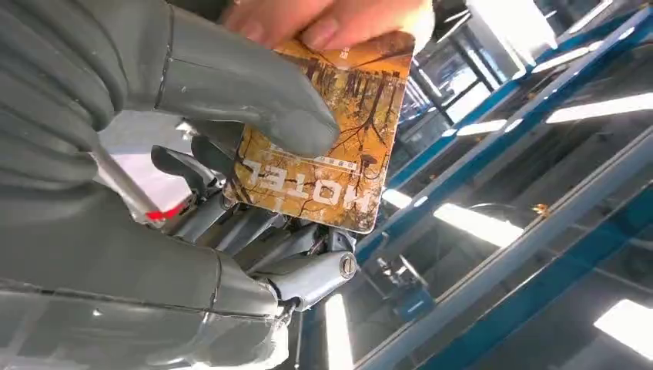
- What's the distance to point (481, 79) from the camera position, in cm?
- 516.3 cm from the camera.
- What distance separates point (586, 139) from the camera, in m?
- Maybe 3.611 m.
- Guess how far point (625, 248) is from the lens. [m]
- It's about 2.084 m away.
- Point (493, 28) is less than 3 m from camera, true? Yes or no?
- No.
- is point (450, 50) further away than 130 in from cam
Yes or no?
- Yes.
